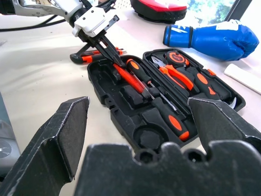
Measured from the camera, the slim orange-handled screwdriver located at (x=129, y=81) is 12.6 in away.
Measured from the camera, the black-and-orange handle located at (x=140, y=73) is 13.2 in away.
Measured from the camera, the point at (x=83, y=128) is 3.6 in away.
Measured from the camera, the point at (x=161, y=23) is 24.5 in away.
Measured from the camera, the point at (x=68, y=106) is 2.9 in away.
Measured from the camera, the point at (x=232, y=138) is 2.4 in away.
